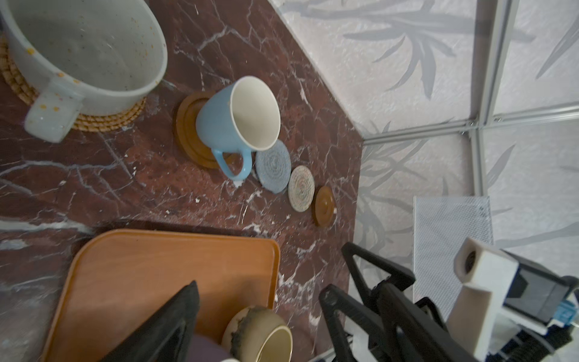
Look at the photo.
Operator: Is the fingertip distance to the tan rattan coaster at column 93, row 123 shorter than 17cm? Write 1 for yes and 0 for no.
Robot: 0
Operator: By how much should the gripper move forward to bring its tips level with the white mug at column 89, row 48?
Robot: Around 7.2in to go.
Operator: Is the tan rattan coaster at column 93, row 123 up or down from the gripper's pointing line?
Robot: Move up.
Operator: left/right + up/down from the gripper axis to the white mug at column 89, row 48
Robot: You'd move 7.9in to the left and 4.2in up.
